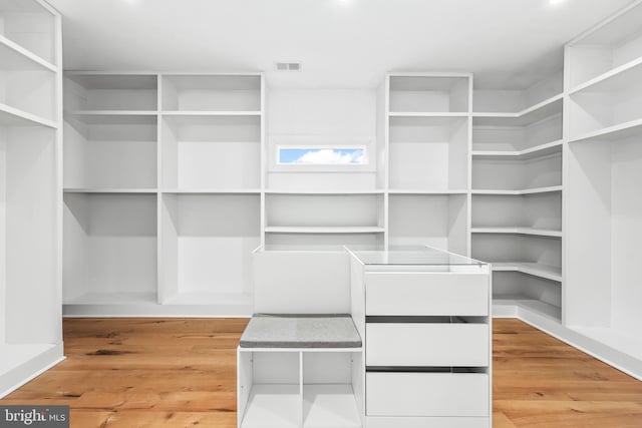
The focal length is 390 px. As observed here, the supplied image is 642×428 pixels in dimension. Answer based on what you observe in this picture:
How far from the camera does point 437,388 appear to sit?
176 cm

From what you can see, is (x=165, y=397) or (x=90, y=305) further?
(x=90, y=305)

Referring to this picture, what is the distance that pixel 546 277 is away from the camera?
10.9 feet

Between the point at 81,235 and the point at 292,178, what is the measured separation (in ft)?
7.33

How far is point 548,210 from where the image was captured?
3840mm

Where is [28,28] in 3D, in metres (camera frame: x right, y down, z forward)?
(-1.99, -1.26, 2.64)

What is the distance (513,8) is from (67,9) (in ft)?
9.90

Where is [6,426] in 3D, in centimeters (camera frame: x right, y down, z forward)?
(-150, 102, 186)

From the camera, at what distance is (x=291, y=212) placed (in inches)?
164

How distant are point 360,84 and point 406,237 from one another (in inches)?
66.5

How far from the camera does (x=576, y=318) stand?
121 inches

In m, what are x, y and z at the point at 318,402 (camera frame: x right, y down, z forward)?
(-0.01, 0.97, 2.00)

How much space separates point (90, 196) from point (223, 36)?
2335 mm

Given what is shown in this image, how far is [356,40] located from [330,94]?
112 centimetres

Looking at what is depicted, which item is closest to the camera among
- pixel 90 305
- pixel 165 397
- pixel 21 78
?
pixel 165 397

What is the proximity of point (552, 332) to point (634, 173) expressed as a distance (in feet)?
4.62

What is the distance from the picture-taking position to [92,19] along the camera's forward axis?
278 centimetres

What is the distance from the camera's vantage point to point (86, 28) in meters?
2.91

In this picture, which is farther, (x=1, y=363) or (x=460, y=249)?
(x=460, y=249)

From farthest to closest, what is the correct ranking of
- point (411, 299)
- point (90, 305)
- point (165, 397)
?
point (90, 305) > point (165, 397) > point (411, 299)

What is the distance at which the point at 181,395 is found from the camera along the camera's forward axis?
217 centimetres

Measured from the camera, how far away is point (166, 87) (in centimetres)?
375
